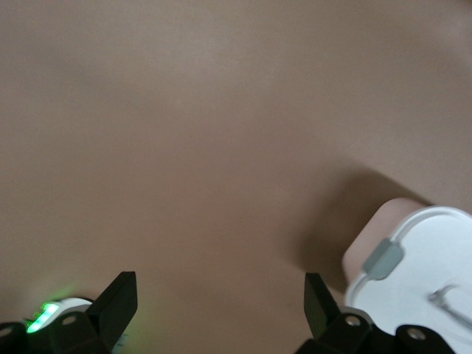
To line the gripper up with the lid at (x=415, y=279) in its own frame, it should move 0.280 m right and 0.113 m down.
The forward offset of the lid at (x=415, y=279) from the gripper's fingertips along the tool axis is 0.260 m.
